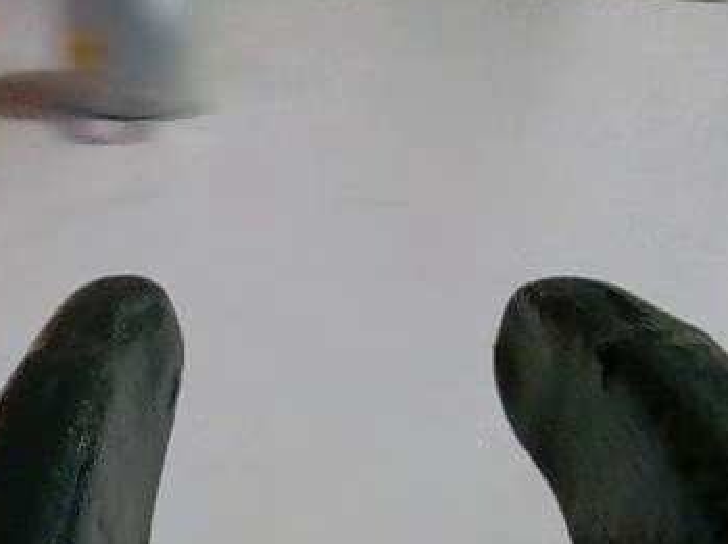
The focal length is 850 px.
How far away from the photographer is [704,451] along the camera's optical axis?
0.227 ft

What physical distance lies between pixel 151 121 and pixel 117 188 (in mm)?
76

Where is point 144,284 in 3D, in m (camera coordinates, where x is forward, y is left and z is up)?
(0.093, 0.025, -0.001)

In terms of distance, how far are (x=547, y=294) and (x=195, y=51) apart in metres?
0.30

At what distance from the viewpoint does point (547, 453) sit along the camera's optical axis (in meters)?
0.10

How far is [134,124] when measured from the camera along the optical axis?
369mm

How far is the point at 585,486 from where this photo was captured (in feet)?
0.29

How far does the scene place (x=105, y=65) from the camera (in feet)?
1.17

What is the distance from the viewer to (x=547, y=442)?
0.10m

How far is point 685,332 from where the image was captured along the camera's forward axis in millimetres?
82

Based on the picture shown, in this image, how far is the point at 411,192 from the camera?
331mm

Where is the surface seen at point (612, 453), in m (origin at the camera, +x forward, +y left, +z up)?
(0.081, -0.023, -0.017)

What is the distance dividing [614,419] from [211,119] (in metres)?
0.33

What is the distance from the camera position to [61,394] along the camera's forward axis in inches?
2.67

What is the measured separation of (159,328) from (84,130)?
294 mm

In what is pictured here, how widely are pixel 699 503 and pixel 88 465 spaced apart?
0.153ft

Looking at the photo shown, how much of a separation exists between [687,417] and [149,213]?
246 mm

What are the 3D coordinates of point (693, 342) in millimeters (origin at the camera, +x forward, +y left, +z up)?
(80, -29, -6)
